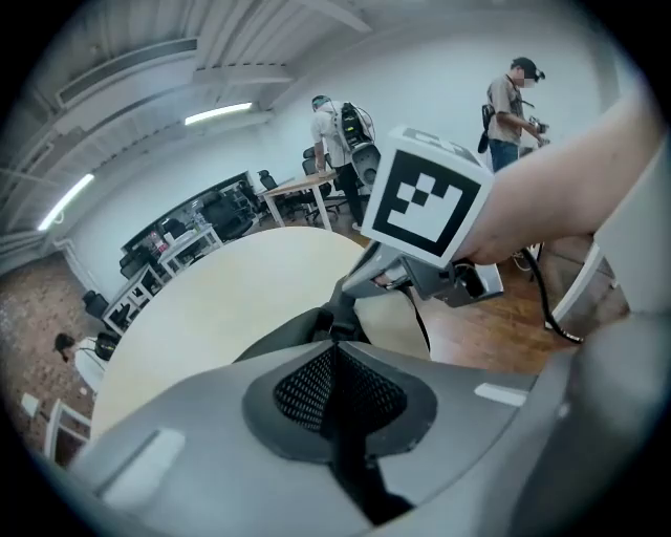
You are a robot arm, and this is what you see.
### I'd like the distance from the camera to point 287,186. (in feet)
6.4

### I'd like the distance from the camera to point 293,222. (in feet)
10.0

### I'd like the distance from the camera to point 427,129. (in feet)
5.3

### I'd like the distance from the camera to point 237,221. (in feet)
7.9

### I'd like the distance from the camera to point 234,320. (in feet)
0.8

